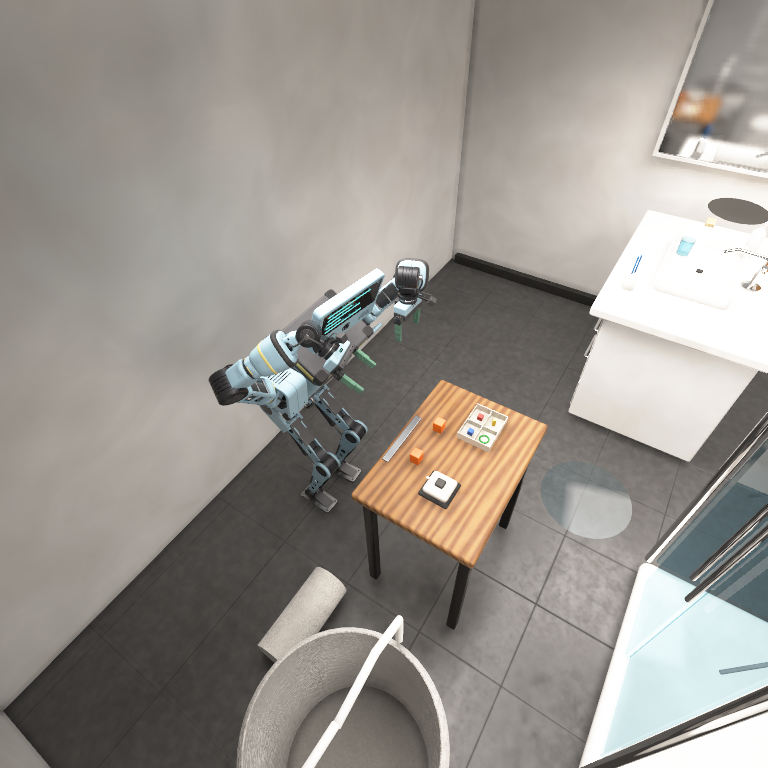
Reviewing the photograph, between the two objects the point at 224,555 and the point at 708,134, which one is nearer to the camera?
the point at 224,555

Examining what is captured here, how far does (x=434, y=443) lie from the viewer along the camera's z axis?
195.4 cm

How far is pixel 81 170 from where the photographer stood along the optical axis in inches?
58.79

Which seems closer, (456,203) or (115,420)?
(115,420)

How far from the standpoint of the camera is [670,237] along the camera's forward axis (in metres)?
2.82

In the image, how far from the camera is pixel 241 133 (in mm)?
1934

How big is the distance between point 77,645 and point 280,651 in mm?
977

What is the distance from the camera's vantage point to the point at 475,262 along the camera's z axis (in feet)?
13.58

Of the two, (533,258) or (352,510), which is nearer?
(352,510)

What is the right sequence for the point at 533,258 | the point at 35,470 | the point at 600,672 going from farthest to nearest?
1. the point at 533,258
2. the point at 600,672
3. the point at 35,470

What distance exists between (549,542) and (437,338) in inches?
64.57

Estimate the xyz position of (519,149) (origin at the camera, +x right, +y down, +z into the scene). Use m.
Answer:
(0.942, -1.630, 3.413)

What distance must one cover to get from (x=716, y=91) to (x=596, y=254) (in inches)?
45.87

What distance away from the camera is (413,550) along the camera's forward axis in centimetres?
248.5

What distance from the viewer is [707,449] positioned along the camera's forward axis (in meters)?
2.87

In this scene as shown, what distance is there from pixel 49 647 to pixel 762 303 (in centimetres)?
363.9

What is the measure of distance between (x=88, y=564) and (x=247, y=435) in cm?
94.9

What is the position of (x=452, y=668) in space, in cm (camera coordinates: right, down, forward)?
(29.5, 122.6, 211.7)

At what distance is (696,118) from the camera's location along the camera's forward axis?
272.7cm

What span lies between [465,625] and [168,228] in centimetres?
208.6

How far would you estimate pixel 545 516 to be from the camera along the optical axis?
259.8 cm

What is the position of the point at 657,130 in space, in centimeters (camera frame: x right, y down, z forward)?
(161.8, -149.9, 290.5)

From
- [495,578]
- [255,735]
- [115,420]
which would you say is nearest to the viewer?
[255,735]
